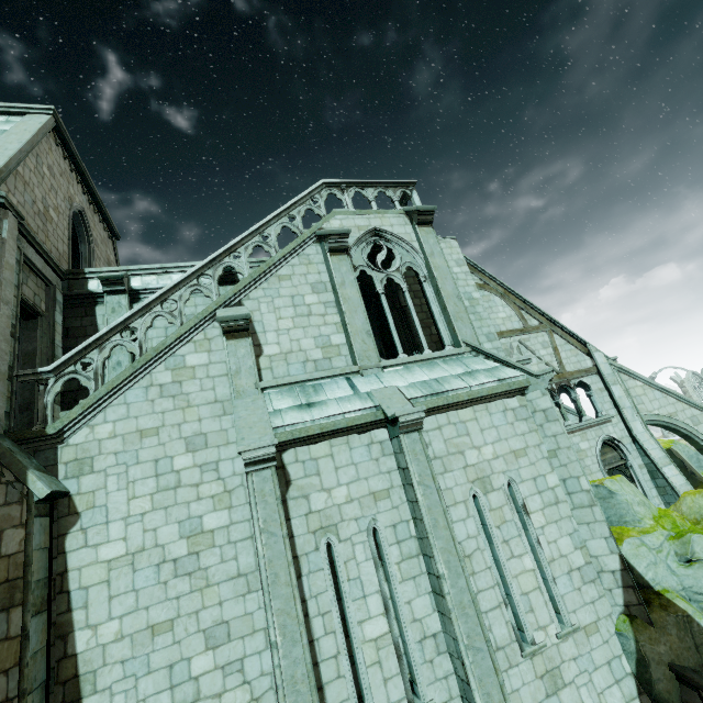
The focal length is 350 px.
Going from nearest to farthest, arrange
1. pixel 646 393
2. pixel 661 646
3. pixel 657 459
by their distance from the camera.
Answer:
pixel 661 646 → pixel 657 459 → pixel 646 393

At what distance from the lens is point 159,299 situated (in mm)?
8734

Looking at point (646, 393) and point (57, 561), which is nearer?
point (57, 561)

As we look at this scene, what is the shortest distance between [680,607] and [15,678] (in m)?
12.4

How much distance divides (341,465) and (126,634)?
4.81 m

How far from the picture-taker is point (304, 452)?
7.32m

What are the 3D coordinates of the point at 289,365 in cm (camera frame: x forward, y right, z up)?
(902, -159, -35)

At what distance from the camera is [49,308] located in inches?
386

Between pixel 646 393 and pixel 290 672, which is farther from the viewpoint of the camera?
pixel 646 393

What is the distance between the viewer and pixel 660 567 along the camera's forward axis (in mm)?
8078

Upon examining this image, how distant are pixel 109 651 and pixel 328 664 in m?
3.89

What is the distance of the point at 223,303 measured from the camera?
9062 mm

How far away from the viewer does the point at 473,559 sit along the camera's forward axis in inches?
288

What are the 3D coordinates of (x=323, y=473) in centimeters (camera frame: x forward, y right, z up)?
(725, -58, -252)

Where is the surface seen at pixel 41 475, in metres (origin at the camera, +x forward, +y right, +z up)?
(6.52, -5.76, -2.29)

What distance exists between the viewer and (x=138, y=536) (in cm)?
693

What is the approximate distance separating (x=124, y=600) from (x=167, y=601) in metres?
0.74

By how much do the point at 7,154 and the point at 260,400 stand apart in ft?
30.3

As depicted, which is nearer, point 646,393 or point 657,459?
point 657,459

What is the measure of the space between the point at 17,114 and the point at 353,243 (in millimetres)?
12060

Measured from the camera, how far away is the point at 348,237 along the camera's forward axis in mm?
10078

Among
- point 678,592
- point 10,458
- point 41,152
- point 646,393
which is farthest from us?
point 646,393

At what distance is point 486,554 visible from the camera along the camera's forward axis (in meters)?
7.41
